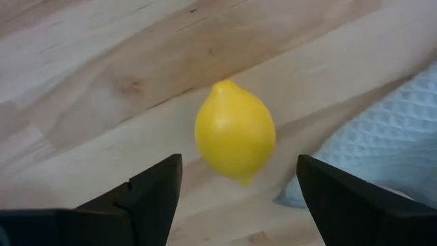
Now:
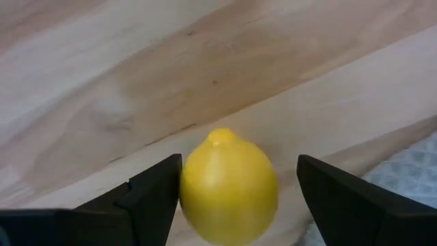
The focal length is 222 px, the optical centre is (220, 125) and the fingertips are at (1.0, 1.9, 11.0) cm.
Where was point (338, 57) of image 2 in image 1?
[308, 33]
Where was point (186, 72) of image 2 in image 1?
[188, 43]
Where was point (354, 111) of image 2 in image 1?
[324, 77]
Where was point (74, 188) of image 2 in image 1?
[88, 146]
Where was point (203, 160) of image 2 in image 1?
[212, 107]
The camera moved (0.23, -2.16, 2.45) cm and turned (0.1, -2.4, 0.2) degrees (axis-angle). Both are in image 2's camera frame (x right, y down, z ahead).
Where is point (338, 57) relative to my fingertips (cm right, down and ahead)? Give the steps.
Match in image 1: (308, 33)
Lens distortion: small
With the camera's turn undone = (308, 33) rotated by (-0.1, 2.4, -0.2) degrees = (319, 31)
Shift in y = 31 − 57 = -26 px
Pixels from centre = 31 − 125 = -94 px
Depth = (focal length × move down − pixels from centre × move ahead) ÷ shift = (222 × (-2.16) − (-94) × 2.45) ÷ (-26) = (-479.52 − (-230.3)) ÷ (-26) = -249.22 ÷ (-26) = 9.6 cm
Right of the camera = (x − centre x) × depth ÷ focal length = (338 − 220) × 9.6 ÷ 222 = 5.1 cm
Down from the camera = (y − centre y) × depth ÷ focal length = (57 − 125) × 9.6 ÷ 222 = -2.9 cm
From the fingertips = (right, down, depth) − fingertips = (5.1, -2.9, 9.6) − (1.0, 1.9, 11.0) = (4.1, -4.8, -1.4) cm
Would the fingertips close on that exact spot? no
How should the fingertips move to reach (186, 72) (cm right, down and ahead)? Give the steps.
Match in image 1: (188, 43)
Lens distortion: small
With the camera's turn undone = (188, 43) rotated by (-0.1, 2.4, -0.2) degrees = (197, 44)
Shift in y = 44 − 72 = -28 px
Pixels from centre = 44 − 125 = -81 px
Depth = (focal length × move down − pixels from centre × move ahead) ÷ shift = (222 × (-2.16) − (-81) × 2.45) ÷ (-28) = (-479.52 − (-198.45)) ÷ (-28) = -281.07 ÷ (-28) = 10.0 cm
Right of the camera = (x − centre x) × depth ÷ focal length = (186 − 220) × 10.0 ÷ 222 = -1.5 cm
Down from the camera = (y − centre y) × depth ÷ focal length = (72 − 125) × 10.0 ÷ 222 = -2.4 cm
From the fingertips = (right, down, depth) − fingertips = (-1.5, -2.4, 10.0) − (1.0, 1.9, 11.0) = (-2.5, -4.3, -1.0) cm
Would the fingertips close on that exact spot? no
